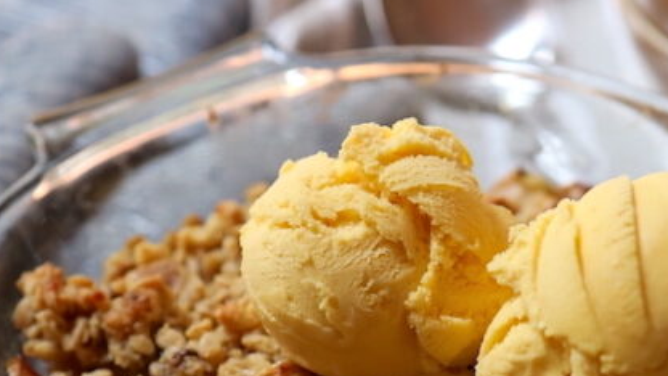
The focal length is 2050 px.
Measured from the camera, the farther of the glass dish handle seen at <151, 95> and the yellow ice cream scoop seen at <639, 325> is the glass dish handle.
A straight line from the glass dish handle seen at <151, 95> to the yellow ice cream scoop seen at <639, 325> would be 16.3 cm long.
